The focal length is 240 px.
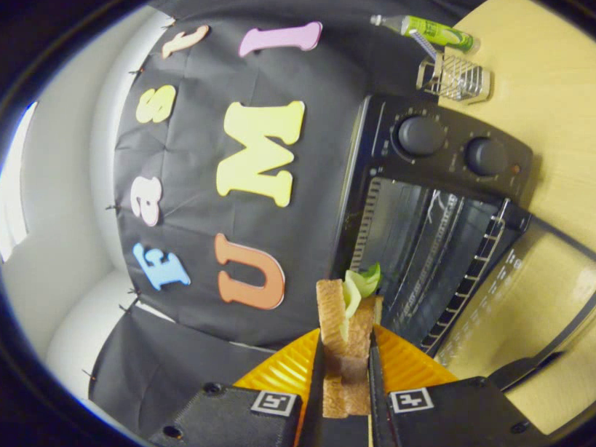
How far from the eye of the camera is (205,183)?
80.2 centimetres

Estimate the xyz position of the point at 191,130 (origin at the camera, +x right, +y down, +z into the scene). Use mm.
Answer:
(-417, -399, 774)

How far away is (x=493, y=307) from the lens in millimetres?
180

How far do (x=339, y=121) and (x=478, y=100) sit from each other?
15.57 inches

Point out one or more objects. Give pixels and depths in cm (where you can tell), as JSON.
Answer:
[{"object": "toaster oven", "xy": [434, 208]}, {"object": "sandwich", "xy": [343, 332], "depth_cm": 11.4}, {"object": "green bottle", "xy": [434, 33]}, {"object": "small wire basket", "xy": [455, 78]}, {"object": "orange ribbed plate", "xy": [281, 371], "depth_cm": 8.5}, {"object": "wire rack", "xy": [465, 290]}]

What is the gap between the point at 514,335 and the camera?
0.129 metres

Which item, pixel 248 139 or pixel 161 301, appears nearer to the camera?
pixel 248 139

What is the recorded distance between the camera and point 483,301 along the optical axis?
7.86 inches

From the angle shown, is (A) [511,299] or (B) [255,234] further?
(B) [255,234]

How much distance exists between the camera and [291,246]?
73.8 centimetres

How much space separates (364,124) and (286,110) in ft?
1.917

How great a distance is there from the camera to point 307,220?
2.282 ft

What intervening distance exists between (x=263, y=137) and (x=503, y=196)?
0.669 meters

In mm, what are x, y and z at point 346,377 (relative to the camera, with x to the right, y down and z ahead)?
(20, 91, 97)

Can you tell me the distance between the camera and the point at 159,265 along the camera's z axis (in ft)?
3.332

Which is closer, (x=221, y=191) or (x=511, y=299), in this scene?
(x=511, y=299)

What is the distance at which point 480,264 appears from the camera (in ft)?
0.545

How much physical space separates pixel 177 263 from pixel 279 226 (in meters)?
0.563
